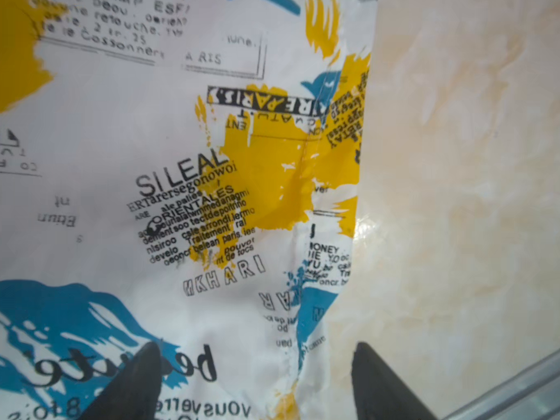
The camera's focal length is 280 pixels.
the spot at column 286, row 231 depth from viewpoint - 147 mm
the spot at column 409, row 347 or the spot at column 49, row 404 farther away - the spot at column 409, row 347
the spot at column 99, row 237 camera depth - 123 mm
